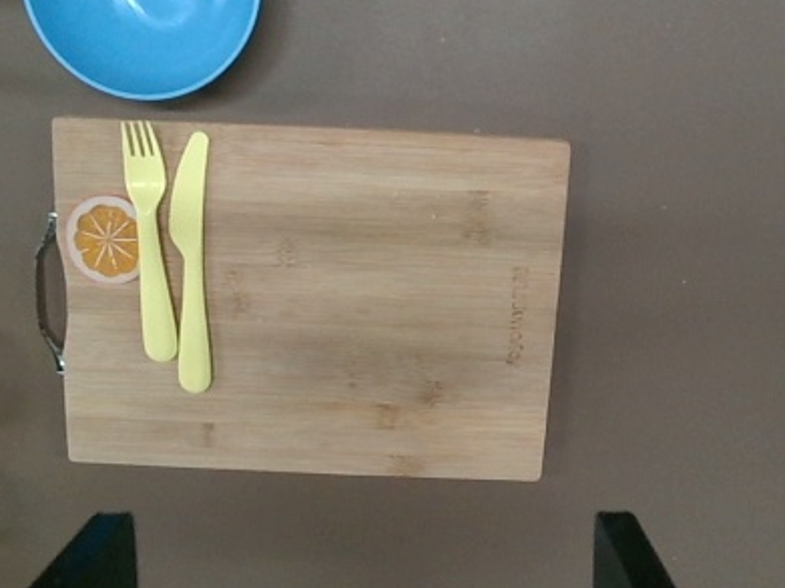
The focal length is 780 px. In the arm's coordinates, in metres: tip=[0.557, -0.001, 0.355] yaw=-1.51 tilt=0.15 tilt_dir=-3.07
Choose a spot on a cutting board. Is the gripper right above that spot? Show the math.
Cutting board: pixel (384, 265)
Where the gripper would land: (398, 205)
Gap right in the image ≈ -0.010 m
Gap up in the image ≈ -0.040 m
Image right, in the arm's axes = (cos(yaw), sin(yaw)) = (cos(-1.51), sin(-1.51)) = (0.061, -0.998)
Image up, in the arm's axes = (-sin(yaw), cos(yaw)) = (0.998, 0.061)
Move = gap right × image right + gap up × image up = -0.010 × (0.061, -0.998) + (-0.040) × (0.998, 0.061) = (-0.041, 0.008) m
Target = tip + move = (0.557, -0.001) + (-0.041, 0.008) = (0.516, 0.007) m
Distance to move = √((-0.041)² + 0.008²) = 0.042 m
Lined up (within 0.02 m)? 0.042 ≥ 0.02, so no
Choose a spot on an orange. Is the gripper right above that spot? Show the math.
Orange: pixel (103, 221)
Where the gripper would land: (398, 205)
Gap right in the image ≈ -0.191 m
Gap up in the image ≈ -0.006 m
Image right, in the arm's axes = (cos(yaw), sin(yaw)) = (cos(-1.51), sin(-1.51)) = (0.061, -0.998)
Image up, in the arm's axes = (-sin(yaw), cos(yaw)) = (0.998, 0.061)
Move = gap right × image right + gap up × image up = -0.191 × (0.061, -0.998) + (-0.006) × (0.998, 0.061) = (-0.018, 0.190) m
Target = tip + move = (0.557, -0.001) + (-0.018, 0.190) = (0.539, 0.189) m
Distance to move = √((-0.018)² + 0.190²) = 0.191 m
Lined up (within 0.02 m)? 0.191 ≥ 0.02, so no
